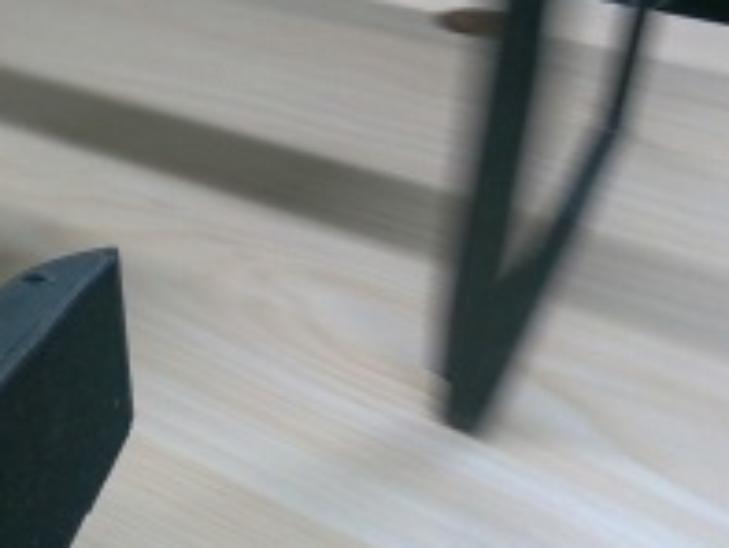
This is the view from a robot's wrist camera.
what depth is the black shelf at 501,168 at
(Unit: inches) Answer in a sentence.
Seen from the camera, the black shelf at 501,168 lies at a depth of 3.6 in.
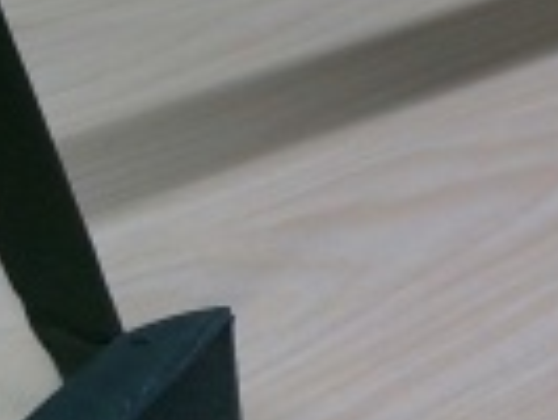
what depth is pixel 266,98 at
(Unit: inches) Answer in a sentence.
Seen from the camera, pixel 266,98 lies at a depth of 8.5 in.
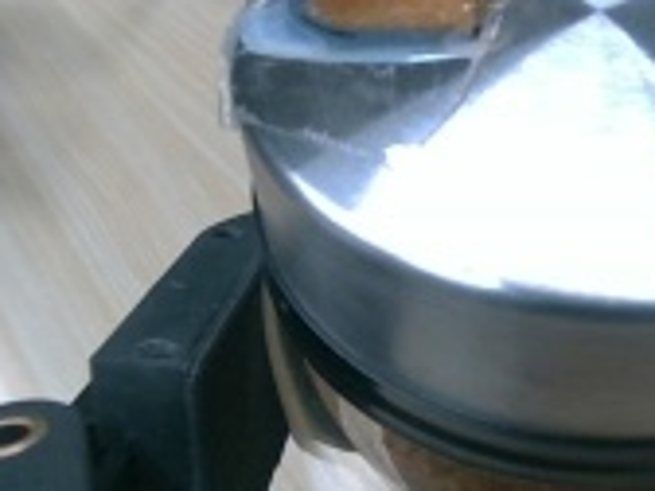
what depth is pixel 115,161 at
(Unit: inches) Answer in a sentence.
Seen from the camera, pixel 115,161 lies at a depth of 13.8 in.
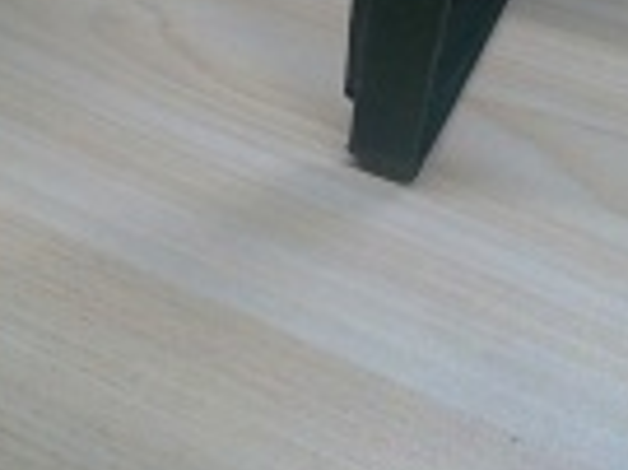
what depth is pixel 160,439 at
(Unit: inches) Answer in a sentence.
Seen from the camera, pixel 160,439 lies at a depth of 3.4 in.
